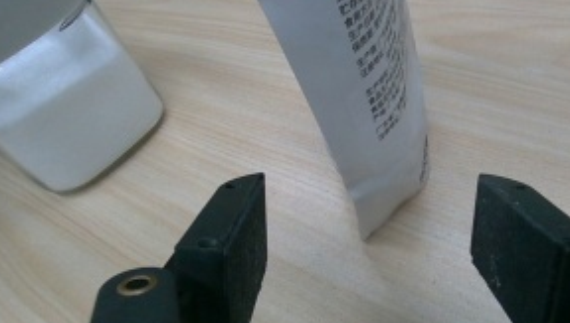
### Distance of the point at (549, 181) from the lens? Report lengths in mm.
About 145 mm from the camera.

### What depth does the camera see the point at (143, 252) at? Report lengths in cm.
Roughly 18 cm from the viewpoint.

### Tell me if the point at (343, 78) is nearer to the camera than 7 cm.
No

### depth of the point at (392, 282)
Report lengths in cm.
The depth is 14 cm.

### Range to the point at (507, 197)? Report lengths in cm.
Approximately 8 cm.

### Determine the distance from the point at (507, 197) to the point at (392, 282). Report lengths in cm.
roughly 7 cm

